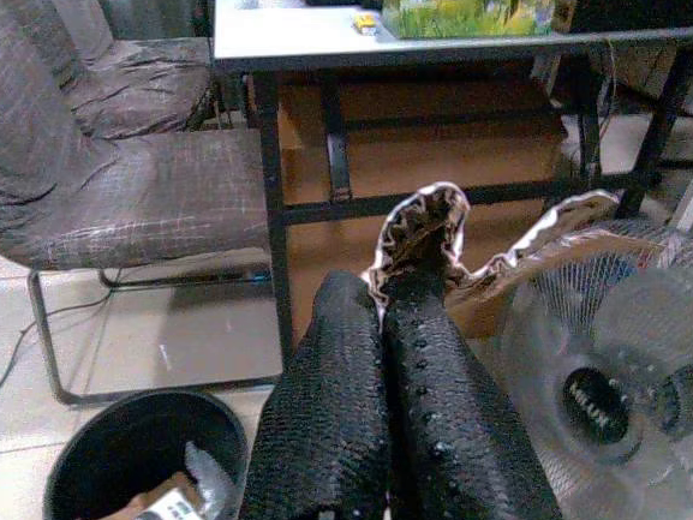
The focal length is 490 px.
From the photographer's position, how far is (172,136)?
104.2 cm

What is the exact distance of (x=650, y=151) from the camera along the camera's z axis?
815 mm

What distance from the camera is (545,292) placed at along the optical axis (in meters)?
0.77

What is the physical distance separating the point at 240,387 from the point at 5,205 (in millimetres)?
560

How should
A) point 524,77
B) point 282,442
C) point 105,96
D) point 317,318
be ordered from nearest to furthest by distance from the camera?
point 282,442, point 317,318, point 524,77, point 105,96

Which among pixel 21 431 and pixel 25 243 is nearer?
pixel 25 243

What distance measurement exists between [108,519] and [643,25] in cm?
98.2

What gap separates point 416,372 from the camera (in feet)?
0.21

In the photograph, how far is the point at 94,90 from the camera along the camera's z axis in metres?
1.28

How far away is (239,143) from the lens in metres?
1.01

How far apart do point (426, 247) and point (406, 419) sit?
0.04 metres

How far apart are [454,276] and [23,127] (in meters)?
0.96

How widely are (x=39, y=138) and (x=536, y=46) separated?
83.3 centimetres

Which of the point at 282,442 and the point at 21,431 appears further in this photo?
the point at 21,431

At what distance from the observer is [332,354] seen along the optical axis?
0.07 m

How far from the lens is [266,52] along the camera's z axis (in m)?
0.52

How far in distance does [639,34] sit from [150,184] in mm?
796

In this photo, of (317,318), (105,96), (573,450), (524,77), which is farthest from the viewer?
(105,96)

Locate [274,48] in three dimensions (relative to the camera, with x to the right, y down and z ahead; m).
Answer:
(-0.081, -0.234, 0.533)

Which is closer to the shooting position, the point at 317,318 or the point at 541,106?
the point at 317,318

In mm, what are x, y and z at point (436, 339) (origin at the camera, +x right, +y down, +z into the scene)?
(13, 11, 70)

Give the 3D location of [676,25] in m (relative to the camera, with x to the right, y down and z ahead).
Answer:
(0.426, -0.302, 0.628)

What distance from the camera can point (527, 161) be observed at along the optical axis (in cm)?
86.7
